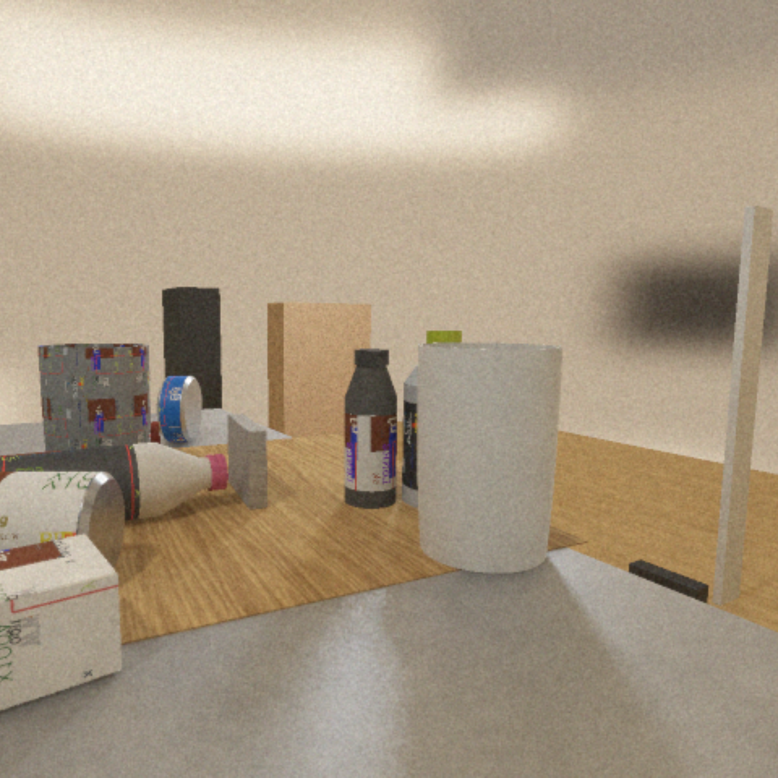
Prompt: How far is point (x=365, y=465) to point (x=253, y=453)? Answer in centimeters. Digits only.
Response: 9.3

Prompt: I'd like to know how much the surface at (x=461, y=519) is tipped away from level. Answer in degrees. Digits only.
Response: 87

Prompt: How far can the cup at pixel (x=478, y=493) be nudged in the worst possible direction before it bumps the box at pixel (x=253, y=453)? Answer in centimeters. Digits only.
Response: 13.5

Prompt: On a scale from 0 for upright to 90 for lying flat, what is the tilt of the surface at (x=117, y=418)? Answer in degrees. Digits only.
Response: 1

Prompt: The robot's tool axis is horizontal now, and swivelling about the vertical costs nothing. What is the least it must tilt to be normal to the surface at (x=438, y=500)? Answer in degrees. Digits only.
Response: 3

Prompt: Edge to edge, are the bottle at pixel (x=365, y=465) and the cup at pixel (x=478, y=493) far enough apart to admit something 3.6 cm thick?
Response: yes

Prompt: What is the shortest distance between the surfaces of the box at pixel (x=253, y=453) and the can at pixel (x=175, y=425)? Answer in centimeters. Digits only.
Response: 17.8

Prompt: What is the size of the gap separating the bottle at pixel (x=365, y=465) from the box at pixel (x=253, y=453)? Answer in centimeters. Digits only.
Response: 6.7

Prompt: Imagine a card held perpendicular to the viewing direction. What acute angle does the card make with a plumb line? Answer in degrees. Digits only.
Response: 7

